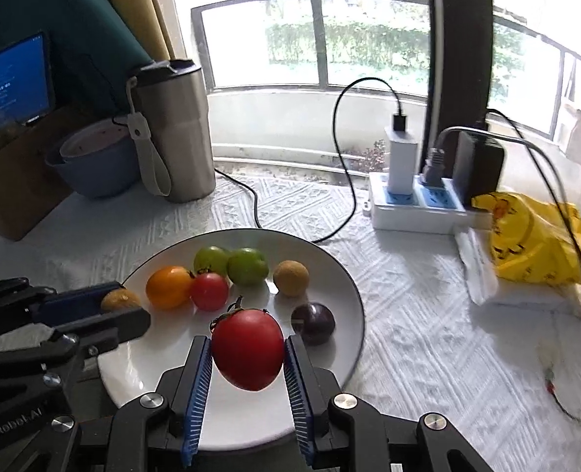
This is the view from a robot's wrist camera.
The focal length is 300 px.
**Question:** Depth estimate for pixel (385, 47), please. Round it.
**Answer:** 1.40 meters

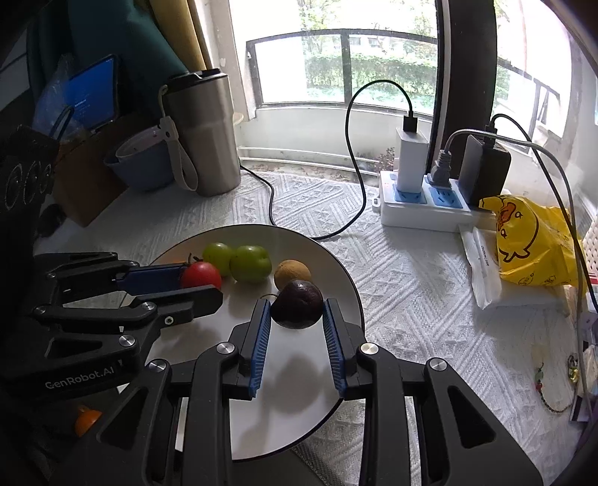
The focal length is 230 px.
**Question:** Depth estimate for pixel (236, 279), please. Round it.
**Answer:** 0.17 meters

